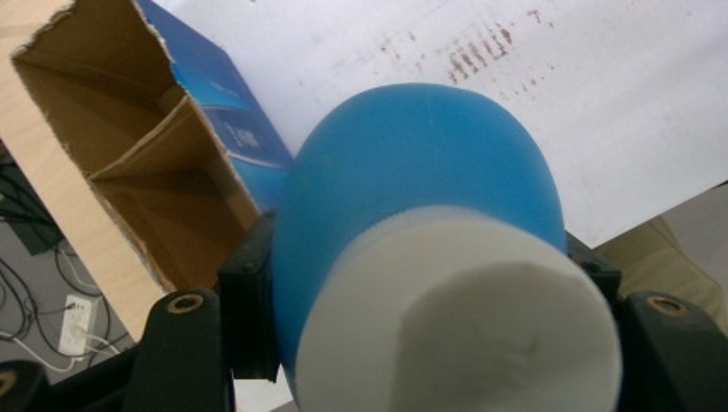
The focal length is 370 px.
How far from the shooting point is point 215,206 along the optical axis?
0.396 metres

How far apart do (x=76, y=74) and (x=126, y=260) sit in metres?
0.249

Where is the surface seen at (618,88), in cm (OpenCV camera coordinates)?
(25.6, -11.9, 37.2)

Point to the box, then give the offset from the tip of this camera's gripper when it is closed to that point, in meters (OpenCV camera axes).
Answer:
(129,155), offset (-0.173, -0.043, 0.145)

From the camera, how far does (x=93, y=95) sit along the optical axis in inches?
12.49

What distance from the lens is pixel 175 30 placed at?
0.295m

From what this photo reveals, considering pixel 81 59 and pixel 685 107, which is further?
pixel 685 107

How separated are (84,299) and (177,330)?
4.847 feet

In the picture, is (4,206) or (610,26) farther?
(4,206)

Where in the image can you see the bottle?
[412, 172]

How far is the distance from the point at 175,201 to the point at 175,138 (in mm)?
75

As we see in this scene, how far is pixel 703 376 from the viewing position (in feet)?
0.201

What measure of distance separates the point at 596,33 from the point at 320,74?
28.2 centimetres

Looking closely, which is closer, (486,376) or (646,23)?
(486,376)

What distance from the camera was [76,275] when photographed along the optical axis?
1.214 m

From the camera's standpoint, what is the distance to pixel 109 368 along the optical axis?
7.5cm

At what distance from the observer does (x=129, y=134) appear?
1.102ft

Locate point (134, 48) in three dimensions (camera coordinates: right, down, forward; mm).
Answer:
(-203, -139, 327)

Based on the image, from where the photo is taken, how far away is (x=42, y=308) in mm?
1243
